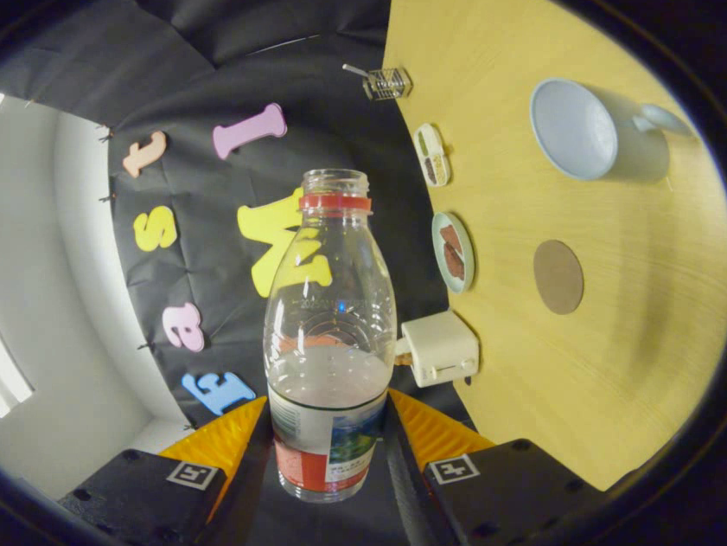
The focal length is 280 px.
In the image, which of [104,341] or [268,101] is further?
[104,341]

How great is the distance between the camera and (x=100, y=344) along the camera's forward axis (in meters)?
1.358

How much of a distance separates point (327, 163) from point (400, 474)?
0.919m

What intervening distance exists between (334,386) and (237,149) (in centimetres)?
106.4

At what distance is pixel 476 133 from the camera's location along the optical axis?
15.32 inches

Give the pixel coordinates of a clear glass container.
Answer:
[386,83]

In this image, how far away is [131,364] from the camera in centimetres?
132.5

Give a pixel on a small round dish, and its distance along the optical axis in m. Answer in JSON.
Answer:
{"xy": [454, 253], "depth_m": 0.670}

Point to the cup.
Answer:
[578,130]

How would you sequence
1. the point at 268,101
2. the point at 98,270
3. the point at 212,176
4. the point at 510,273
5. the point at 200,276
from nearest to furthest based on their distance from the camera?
the point at 510,273
the point at 268,101
the point at 212,176
the point at 200,276
the point at 98,270

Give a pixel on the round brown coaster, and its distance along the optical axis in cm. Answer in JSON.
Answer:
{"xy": [558, 277], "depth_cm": 28.3}

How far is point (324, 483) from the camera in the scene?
0.101m

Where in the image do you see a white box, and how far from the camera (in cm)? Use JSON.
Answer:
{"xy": [444, 349], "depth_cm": 57.9}

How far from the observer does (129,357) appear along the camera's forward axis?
51.74 inches

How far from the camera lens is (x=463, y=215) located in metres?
0.583

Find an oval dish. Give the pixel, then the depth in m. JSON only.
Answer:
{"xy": [432, 155], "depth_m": 0.593}

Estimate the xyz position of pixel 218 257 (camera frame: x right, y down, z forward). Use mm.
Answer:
(-559, -74, 996)

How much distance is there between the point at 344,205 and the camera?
10.1cm

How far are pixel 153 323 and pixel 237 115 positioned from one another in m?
1.188

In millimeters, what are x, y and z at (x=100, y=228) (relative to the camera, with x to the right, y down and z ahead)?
(-1546, -335, 1128)

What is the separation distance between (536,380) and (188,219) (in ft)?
4.122

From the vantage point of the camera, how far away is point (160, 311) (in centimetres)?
109.9

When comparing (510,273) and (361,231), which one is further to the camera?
(510,273)
